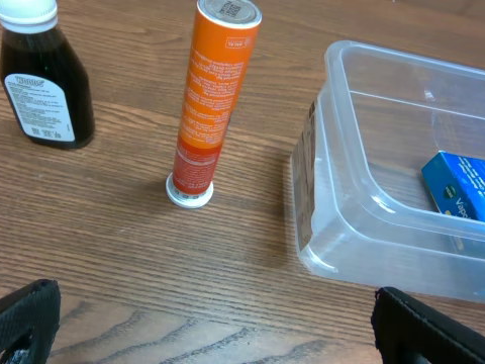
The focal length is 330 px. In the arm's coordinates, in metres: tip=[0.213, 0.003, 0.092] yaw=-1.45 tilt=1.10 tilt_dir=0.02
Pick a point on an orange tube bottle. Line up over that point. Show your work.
Orange tube bottle: at (228, 18)
Spot straight below the gripper: (176, 356)
Offset right in the picture: about 0.000 m
Offset up in the picture: about 0.099 m
Picture right, in the arm's axes = (cos(yaw), sin(yaw)) = (cos(-1.45), sin(-1.45)) = (0.121, -0.993)
Picture up, in the arm's axes = (-sin(yaw), cos(yaw)) = (0.993, 0.121)
Move = offset right * picture right + offset up * picture up = 0.000 * (0.121, -0.993) + 0.099 * (0.993, 0.121) = (0.098, 0.012) m
New position = tip + move = (0.213, 0.003) + (0.098, 0.012) = (0.311, 0.015) m
Distance to move = sqrt(0.098^2 + 0.012^2) = 0.099 m
Lined up before the move (within 0.02 m)? 0.099 >= 0.02, so no
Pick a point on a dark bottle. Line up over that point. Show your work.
Dark bottle: at (42, 74)
Spot straight below the gripper: (176, 356)
Offset right in the picture: about -0.094 m
Offset up in the picture: about 0.131 m
Picture right, in the arm's axes = (cos(yaw), sin(yaw)) = (cos(-1.45), sin(-1.45)) = (0.121, -0.993)
Picture up, in the arm's axes = (-sin(yaw), cos(yaw)) = (0.993, 0.121)
Move = offset right * picture right + offset up * picture up = -0.094 * (0.121, -0.993) + 0.131 * (0.993, 0.121) = (0.119, 0.109) m
New position = tip + move = (0.213, 0.003) + (0.119, 0.109) = (0.332, 0.112) m
Distance to move = sqrt(0.119^2 + 0.109^2) = 0.161 m
Lined up before the move (within 0.02 m)? 0.161 >= 0.02, so no
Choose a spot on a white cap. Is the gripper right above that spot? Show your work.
White cap: at (26, 15)
Spot straight below the gripper: (176, 356)
Offset right in the picture: about -0.095 m
Offset up in the picture: about 0.134 m
Picture right, in the arm's axes = (cos(yaw), sin(yaw)) = (cos(-1.45), sin(-1.45)) = (0.121, -0.993)
Picture up, in the arm's axes = (-sin(yaw), cos(yaw)) = (0.993, 0.121)
Move = offset right * picture right + offset up * picture up = -0.095 * (0.121, -0.993) + 0.134 * (0.993, 0.121) = (0.122, 0.111) m
New position = tip + move = (0.213, 0.003) + (0.122, 0.111) = (0.335, 0.114) m
Distance to move = sqrt(0.122^2 + 0.111^2) = 0.165 m
Lined up (within 0.02 m)? 0.165 >= 0.02, so no
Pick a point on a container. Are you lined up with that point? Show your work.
Container: at (403, 106)
Spot straight below the gripper: (176, 356)
Offset right in the picture: about 0.146 m
Offset up in the picture: about 0.156 m
Picture right, in the arm's axes = (cos(yaw), sin(yaw)) = (cos(-1.45), sin(-1.45)) = (0.121, -0.993)
Picture up, in the arm's axes = (-sin(yaw), cos(yaw)) = (0.993, 0.121)
Move = offset right * picture right + offset up * picture up = 0.146 * (0.121, -0.993) + 0.156 * (0.993, 0.121) = (0.173, -0.126) m
New position = tip + move = (0.213, 0.003) + (0.173, -0.126) = (0.386, -0.123) m
Distance to move = sqrt(0.173^2 + (-0.126)^2) = 0.214 m
Lined up (within 0.02 m)? 0.214 >= 0.02, so no
